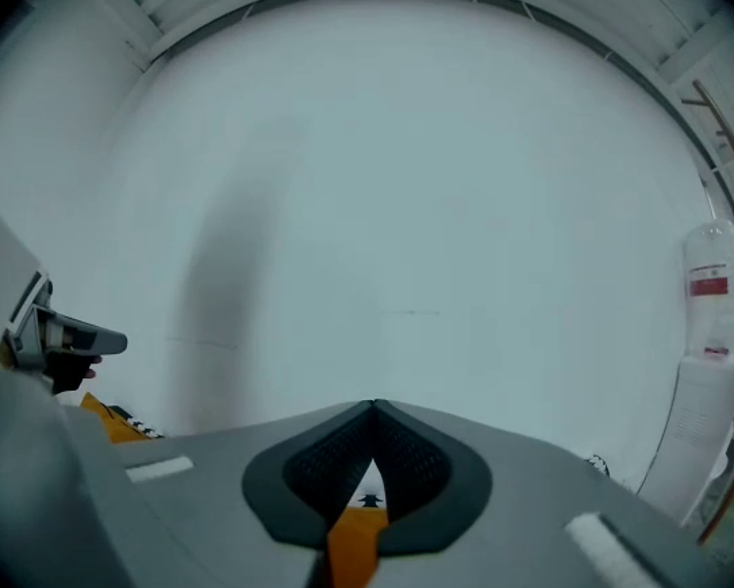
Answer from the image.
**Question:** Range to the surface at [456, 193] in cm? Digits only.
**Answer:** 33.9

**Question:** i need the depth for the surface at [388, 177]
Use cm. Digits only.
**Answer:** 35.4

**Question:** What is the direct line distance between the surface at [260, 402] and the surface at [483, 419] in cm? Digits only.
**Answer:** 42.6

